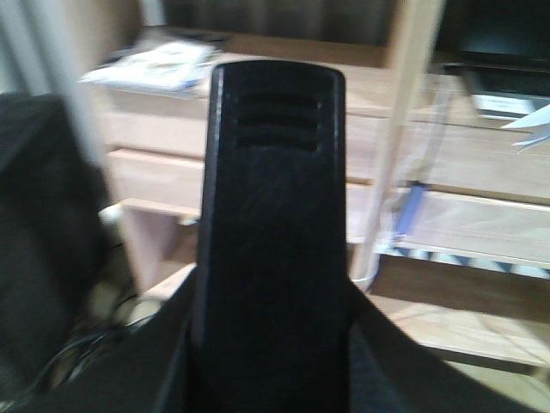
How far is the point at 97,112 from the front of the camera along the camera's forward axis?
818 mm

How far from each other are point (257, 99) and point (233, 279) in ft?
0.14

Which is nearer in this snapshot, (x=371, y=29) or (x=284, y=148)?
(x=284, y=148)

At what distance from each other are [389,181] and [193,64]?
0.43 meters

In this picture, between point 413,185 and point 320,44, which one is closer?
point 413,185

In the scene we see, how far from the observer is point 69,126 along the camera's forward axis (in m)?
1.10

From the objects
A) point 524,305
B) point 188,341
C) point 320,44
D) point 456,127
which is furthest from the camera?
point 524,305

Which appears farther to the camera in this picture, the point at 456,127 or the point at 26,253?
the point at 26,253

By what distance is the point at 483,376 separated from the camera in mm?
1103

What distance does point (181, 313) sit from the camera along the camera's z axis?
90 mm

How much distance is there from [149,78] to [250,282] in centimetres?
72.0

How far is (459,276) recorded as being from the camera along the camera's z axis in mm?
1183

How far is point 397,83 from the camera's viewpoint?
674 mm

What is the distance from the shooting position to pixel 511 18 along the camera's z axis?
0.81 meters

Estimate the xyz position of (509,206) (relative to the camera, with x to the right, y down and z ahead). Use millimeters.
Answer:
(445, 35, 779)

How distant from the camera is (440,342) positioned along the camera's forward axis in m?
1.07

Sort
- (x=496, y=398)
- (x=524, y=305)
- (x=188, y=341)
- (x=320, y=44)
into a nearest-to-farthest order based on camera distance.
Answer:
(x=496, y=398)
(x=188, y=341)
(x=320, y=44)
(x=524, y=305)

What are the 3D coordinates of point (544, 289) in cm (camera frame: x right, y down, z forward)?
(75.0, 27.3, 114.7)

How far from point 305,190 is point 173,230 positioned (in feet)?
3.95

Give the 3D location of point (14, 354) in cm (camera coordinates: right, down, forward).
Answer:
(-54.2, 36.0, 91.8)

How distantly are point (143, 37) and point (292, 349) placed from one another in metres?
0.91

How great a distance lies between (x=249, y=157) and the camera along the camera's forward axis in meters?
0.10

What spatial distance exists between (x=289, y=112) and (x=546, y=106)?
678 millimetres
